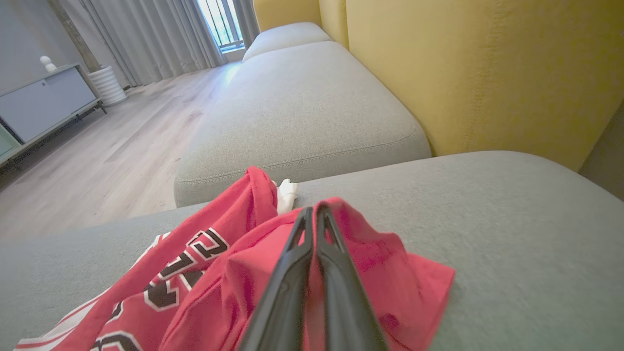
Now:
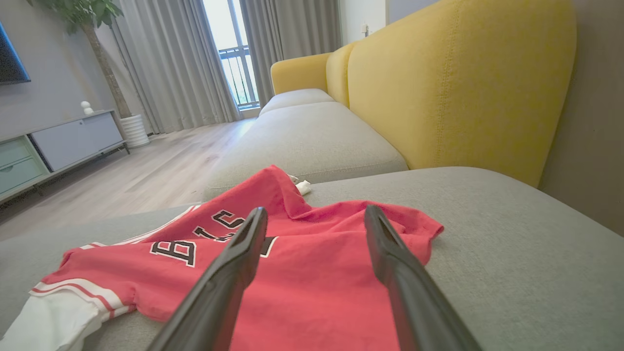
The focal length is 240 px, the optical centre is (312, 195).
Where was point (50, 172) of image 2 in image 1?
[22, 144]
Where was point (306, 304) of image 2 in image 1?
out of view
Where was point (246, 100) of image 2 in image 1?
[229, 40]
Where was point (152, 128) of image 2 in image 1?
[128, 80]
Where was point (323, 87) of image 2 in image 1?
[317, 19]
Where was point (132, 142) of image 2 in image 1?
[108, 99]
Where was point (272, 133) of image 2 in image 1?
[255, 94]
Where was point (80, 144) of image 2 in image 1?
[48, 109]
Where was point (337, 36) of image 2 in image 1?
out of view
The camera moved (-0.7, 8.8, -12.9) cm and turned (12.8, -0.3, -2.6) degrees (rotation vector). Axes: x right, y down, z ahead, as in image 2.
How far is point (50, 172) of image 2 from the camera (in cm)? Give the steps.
Same point in image 1: (22, 144)
Lens distortion: too large to triangulate
Estimated depth: about 179.2 cm
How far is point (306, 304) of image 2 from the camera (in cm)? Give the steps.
Same point in image 1: out of view, so can't triangulate
Estimated depth: about 20.6 cm
